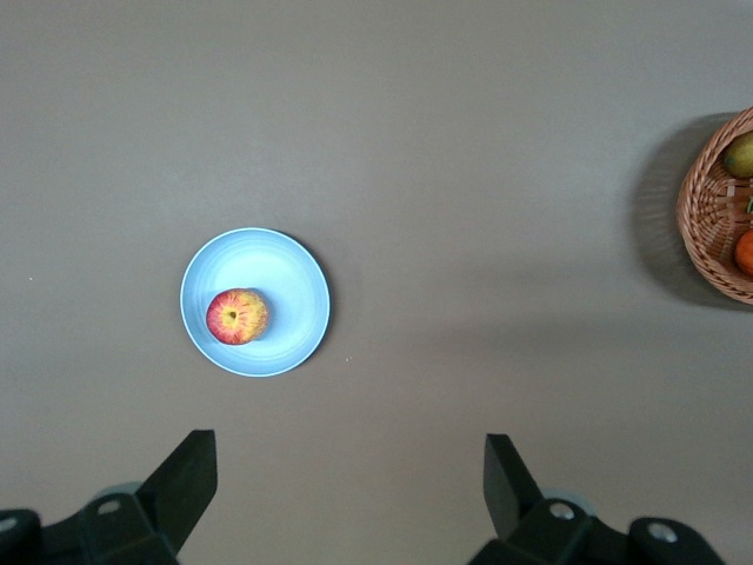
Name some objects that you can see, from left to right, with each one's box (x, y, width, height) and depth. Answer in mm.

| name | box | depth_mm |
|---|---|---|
| blue plate | [180, 228, 151, 149] | 614 |
| red apple | [206, 288, 62, 57] | 566 |
| brown wicker basket | [677, 107, 76, 198] | 574 |

